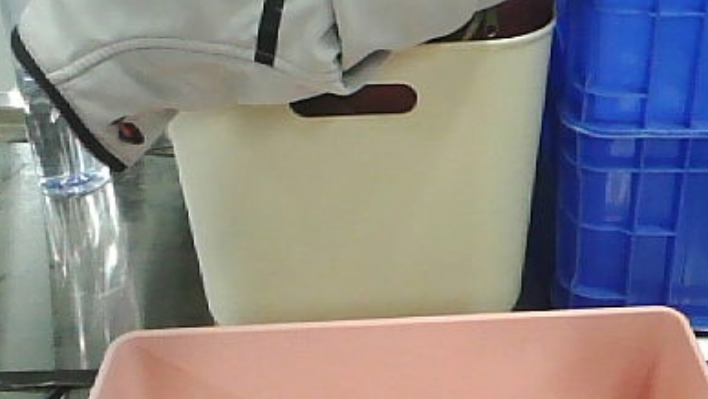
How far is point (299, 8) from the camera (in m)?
0.42
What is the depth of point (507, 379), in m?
0.53
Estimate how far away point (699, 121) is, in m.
0.57
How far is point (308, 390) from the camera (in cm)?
52.2
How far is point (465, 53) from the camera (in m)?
0.54
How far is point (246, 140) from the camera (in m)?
0.55
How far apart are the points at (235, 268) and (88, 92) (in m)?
0.20
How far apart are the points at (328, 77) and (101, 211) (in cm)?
46.0
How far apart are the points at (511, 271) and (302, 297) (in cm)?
14.4
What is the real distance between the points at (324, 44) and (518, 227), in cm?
23.4
